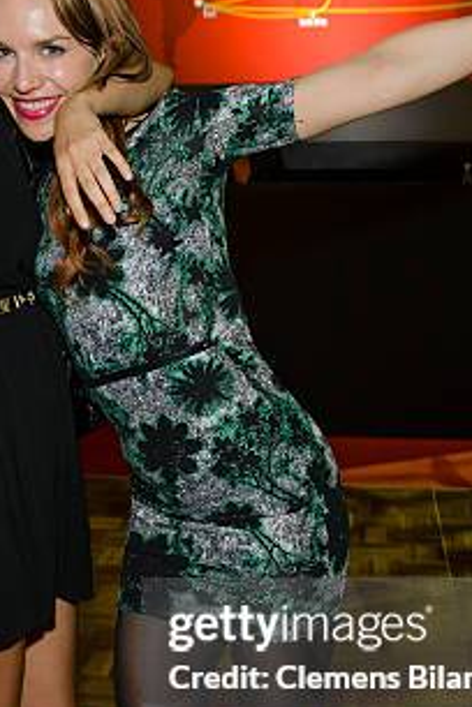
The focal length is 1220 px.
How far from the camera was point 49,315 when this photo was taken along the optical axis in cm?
160

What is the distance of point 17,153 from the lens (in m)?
1.62

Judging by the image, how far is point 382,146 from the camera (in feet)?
20.3

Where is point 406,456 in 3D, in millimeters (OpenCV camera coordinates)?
(660, 400, 4714)

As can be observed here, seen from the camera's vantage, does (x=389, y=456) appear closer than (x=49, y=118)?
No

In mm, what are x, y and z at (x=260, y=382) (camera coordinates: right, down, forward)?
(31, 38, 1569)

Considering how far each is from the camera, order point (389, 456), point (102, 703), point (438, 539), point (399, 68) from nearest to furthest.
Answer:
point (399, 68)
point (102, 703)
point (438, 539)
point (389, 456)

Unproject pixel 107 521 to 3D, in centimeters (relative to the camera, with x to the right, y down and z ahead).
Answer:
(-42, 55, 399)

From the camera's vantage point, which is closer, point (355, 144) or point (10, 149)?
point (10, 149)

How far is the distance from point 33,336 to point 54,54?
0.35 m

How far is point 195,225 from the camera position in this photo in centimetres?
152

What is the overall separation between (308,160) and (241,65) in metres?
0.59

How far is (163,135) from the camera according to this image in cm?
152

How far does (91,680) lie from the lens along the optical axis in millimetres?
2870

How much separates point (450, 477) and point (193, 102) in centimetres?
314

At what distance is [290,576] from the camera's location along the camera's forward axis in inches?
62.3

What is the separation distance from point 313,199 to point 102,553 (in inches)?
71.8

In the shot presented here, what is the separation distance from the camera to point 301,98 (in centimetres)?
147

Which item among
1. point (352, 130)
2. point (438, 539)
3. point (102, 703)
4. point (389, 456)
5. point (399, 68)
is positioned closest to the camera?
point (399, 68)

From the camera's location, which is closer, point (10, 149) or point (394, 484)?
point (10, 149)

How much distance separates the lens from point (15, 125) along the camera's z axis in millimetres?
1673

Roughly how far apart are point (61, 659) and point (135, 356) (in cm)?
49

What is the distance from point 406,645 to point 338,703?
15.0 inches
